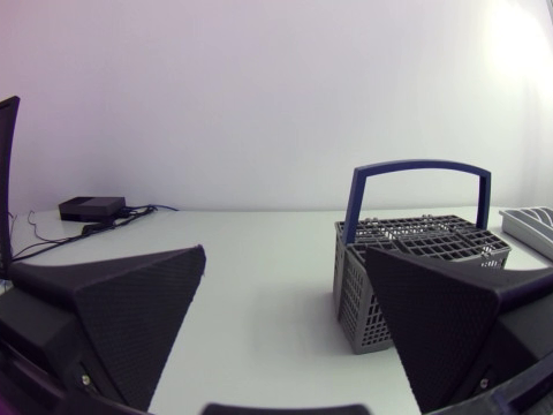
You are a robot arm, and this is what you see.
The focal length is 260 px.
The spot at pixel (418, 110) vs the basket at (423, 235): how much deeper into the scene is the first? No need to be exact.
17 inches.
From this vantage point, how far off is the spot at pixel (407, 74)? No need to be exact.
27 inches.
From this vantage point, how far off is the spot at pixel (129, 9)? No need to be exact.
24 inches.
How far is the spot at pixel (478, 125) from me, looking through this camera? No need to be exact.
28 inches.
Depth to the spot at pixel (377, 126), please. No need to be exact.
29 inches.
Judge whether the spot at pixel (463, 197) lies more than 47 inches away from the camera.
No.
I'd like the distance from the camera to the spot at pixel (421, 91). No need to be exact.
27 inches.
